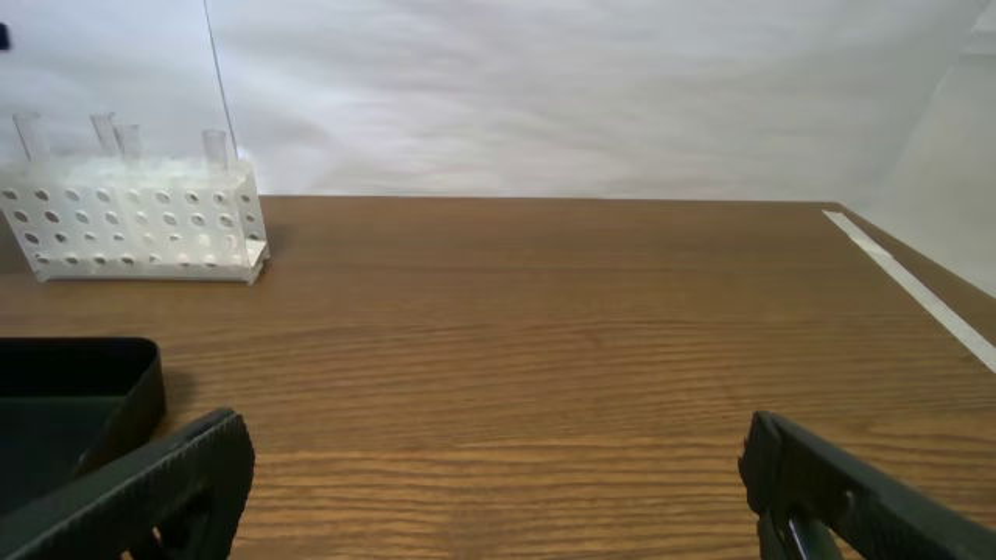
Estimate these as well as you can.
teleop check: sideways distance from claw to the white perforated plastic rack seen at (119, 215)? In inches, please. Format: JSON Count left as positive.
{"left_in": 12.2}
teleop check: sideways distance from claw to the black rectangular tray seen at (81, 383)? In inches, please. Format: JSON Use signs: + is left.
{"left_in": 10.6}
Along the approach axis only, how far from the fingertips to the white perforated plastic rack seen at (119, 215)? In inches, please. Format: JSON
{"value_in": 12.1}
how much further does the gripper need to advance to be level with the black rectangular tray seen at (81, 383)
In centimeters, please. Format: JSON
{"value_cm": 17.6}
